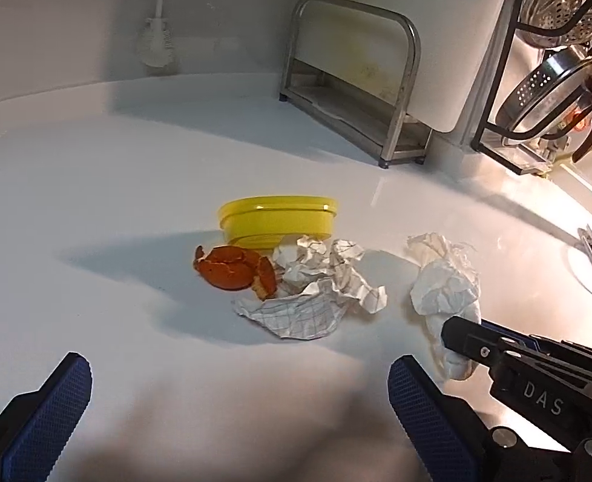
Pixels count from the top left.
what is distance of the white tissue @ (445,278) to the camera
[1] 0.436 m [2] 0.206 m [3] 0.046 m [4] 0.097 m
[2] 0.206 m
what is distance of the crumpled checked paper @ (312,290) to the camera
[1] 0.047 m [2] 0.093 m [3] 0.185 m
[3] 0.185 m
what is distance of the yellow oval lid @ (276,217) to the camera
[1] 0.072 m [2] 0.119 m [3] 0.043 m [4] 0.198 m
[4] 0.198 m
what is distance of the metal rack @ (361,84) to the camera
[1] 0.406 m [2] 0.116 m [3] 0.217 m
[1] 0.406 m
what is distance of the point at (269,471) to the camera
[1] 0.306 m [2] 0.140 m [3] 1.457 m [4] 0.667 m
[2] 0.140 m
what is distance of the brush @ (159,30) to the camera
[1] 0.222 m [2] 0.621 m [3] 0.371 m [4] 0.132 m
[3] 0.371 m
